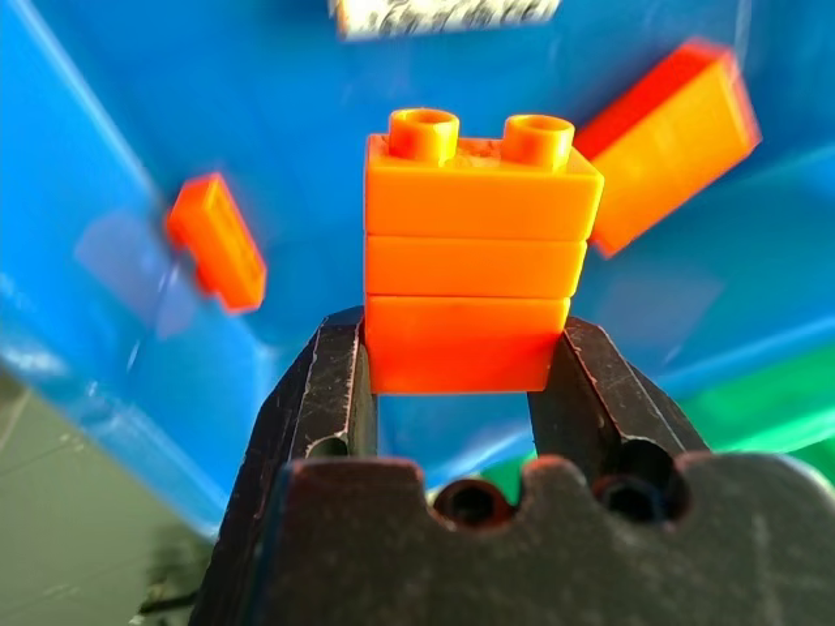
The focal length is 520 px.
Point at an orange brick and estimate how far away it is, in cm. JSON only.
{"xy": [472, 269], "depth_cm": 8.0}
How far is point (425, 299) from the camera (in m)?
0.082
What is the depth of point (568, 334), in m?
0.085
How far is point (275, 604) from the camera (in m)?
0.048
